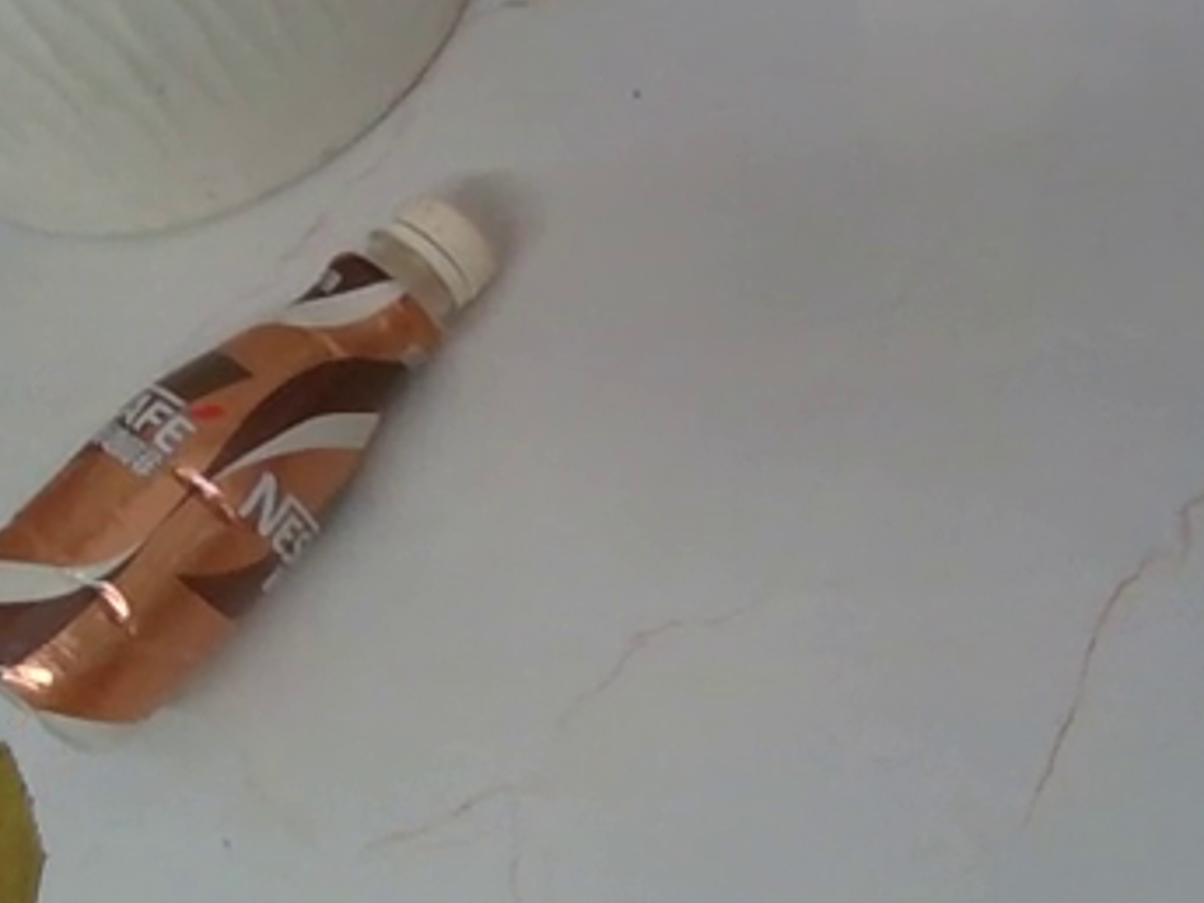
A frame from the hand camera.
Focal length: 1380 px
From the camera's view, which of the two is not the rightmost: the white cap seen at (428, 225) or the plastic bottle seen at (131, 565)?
the plastic bottle
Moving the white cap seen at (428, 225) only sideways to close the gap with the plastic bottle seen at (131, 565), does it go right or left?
left
